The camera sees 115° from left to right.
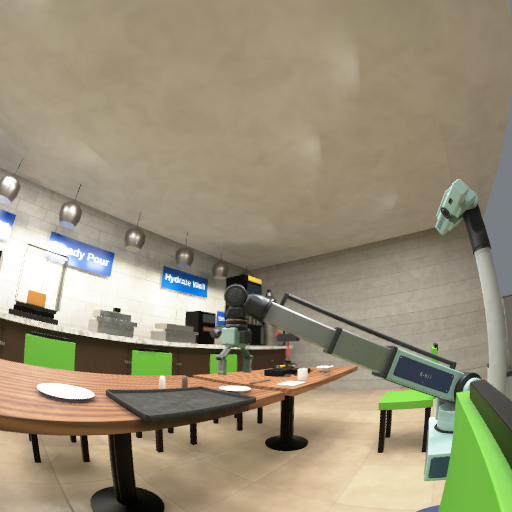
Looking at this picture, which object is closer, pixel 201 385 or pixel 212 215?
pixel 201 385

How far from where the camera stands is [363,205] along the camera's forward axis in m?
3.910

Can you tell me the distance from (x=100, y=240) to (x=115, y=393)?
12.547ft

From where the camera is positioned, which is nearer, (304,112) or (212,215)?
(304,112)

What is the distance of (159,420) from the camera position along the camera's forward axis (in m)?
0.689

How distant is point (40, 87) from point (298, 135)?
294.6cm

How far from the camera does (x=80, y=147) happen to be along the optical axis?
8.258 feet

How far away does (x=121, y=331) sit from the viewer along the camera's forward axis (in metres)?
2.742

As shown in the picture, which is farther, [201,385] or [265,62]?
[265,62]

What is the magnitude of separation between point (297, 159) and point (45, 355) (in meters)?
3.395

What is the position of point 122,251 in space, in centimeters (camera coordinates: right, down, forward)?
(-249.6, -8.4, 430.4)

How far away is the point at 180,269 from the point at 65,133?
3665 millimetres

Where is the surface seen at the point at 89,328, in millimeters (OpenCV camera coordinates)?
(-2148, 936, 2701)

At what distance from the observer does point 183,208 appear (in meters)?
4.105

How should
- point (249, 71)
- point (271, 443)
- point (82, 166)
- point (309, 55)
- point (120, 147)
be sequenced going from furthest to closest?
point (82, 166) → point (120, 147) → point (271, 443) → point (249, 71) → point (309, 55)

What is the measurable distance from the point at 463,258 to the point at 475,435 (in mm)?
5461

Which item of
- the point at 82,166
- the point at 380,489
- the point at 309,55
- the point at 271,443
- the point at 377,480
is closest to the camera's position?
the point at 380,489

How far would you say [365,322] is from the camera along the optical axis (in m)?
4.929

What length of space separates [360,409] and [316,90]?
4.118 m

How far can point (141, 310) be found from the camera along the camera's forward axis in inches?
172.55

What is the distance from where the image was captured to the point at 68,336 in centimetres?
219.0

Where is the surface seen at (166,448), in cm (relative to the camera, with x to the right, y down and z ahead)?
(-82.6, 177.7, 177.3)

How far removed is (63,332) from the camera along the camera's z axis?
2.157m
